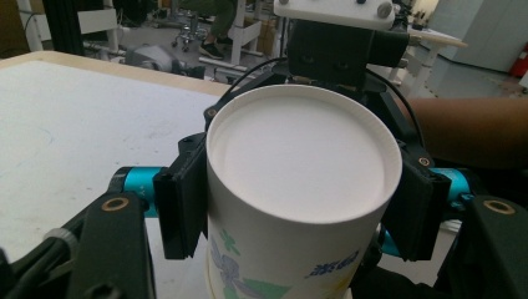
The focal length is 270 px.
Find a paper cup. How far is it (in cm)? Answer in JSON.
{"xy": [305, 158], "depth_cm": 8.1}
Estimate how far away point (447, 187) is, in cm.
7.2
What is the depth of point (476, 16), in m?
3.859
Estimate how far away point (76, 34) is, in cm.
113.1
